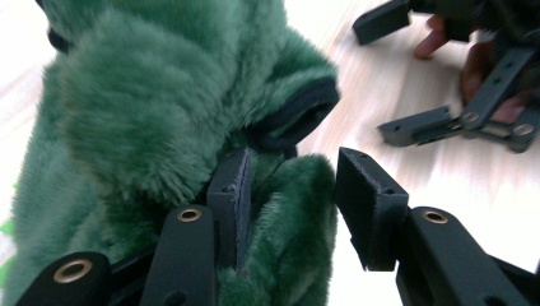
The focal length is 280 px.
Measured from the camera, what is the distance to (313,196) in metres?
0.105

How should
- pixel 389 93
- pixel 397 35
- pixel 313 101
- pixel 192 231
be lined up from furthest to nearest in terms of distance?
1. pixel 397 35
2. pixel 389 93
3. pixel 313 101
4. pixel 192 231

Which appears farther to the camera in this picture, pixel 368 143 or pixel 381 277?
pixel 368 143

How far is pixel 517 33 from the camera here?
0.148 m

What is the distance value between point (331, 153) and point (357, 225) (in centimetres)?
9.5

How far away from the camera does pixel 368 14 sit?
0.211 metres

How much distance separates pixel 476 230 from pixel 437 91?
111 millimetres

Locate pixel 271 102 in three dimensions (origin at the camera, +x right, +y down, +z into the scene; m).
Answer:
(0.001, -0.021, 0.118)

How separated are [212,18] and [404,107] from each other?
169mm

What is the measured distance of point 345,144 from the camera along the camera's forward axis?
0.182m

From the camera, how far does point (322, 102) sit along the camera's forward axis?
13.0 cm

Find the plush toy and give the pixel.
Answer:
(127, 128)

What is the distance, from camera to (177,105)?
0.076m

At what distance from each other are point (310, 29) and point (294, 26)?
0.043 feet

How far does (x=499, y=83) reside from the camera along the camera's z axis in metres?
0.144

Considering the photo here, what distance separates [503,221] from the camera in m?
0.180

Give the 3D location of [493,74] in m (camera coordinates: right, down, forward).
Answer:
(0.121, -0.043, 0.148)

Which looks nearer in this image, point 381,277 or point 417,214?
point 417,214
